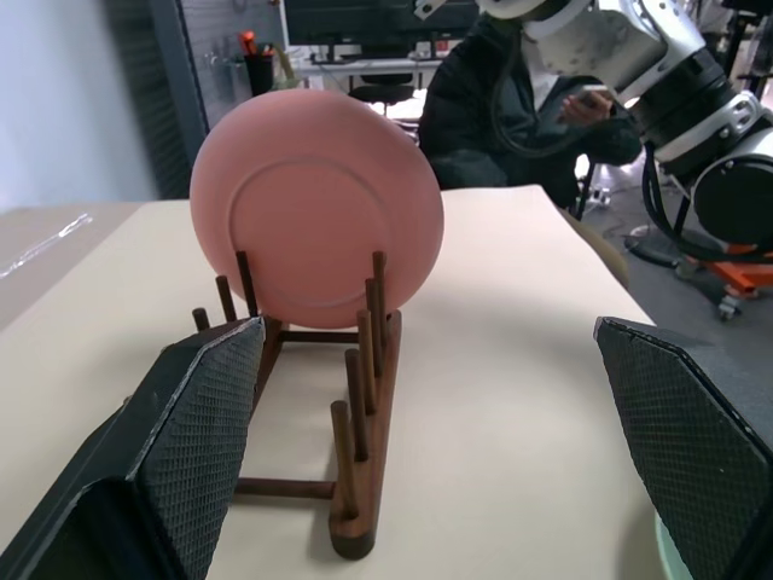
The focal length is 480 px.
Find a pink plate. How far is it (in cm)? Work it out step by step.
Position in the image: (307, 181)
Opposite edges: (211, 131), (420, 286)
Size in the image = sqrt((420 - 211)^2 + (286 - 131)^2) = 260 px
Real size ≈ 18.2 cm
Depth = focal length * real size / size in the image = 480 * 18.2 / 260 = 33.6 cm
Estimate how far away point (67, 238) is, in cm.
61.7
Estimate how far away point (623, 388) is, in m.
0.091
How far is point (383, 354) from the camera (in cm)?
35.4
